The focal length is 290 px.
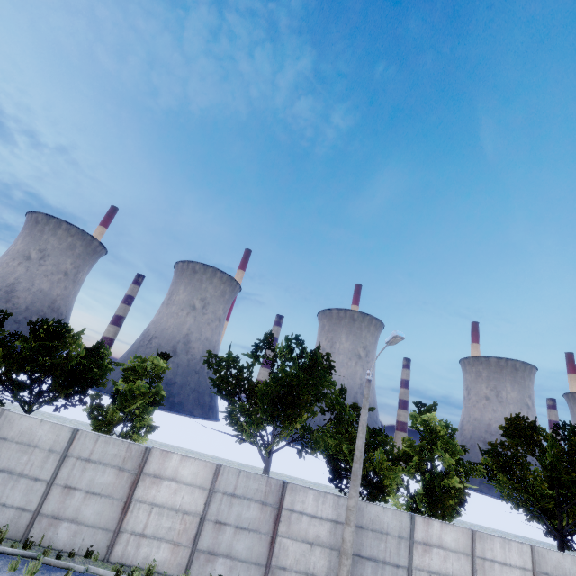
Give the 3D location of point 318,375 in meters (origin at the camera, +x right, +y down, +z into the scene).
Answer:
(1.77, 5.15, 16.91)

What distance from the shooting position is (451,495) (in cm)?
1312

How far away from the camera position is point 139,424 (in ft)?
53.2

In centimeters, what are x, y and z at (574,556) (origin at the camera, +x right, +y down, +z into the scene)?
(1304, 1222, 1310)

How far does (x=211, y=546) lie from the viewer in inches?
431

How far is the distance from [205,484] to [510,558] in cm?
1369

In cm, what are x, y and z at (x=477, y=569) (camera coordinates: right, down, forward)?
(805, 1196, 1224)

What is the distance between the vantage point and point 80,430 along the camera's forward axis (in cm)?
1141

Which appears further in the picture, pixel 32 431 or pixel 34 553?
pixel 32 431

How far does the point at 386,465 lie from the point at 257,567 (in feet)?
29.4

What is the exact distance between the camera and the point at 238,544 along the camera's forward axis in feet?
36.5

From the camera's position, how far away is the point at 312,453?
612 inches

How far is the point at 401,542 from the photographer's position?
12.1m

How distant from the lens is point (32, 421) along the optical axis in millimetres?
11258

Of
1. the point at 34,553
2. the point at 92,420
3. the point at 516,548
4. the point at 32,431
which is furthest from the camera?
the point at 92,420

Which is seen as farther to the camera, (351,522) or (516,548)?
(516,548)

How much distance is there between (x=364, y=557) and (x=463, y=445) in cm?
800

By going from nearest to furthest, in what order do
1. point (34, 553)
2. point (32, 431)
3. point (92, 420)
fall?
point (34, 553), point (32, 431), point (92, 420)

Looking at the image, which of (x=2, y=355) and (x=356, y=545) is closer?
(x=356, y=545)

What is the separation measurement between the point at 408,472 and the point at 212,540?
10.3 m

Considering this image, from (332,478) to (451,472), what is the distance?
6735 millimetres

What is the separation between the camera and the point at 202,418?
77.8 metres

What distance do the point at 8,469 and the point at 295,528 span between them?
1111cm
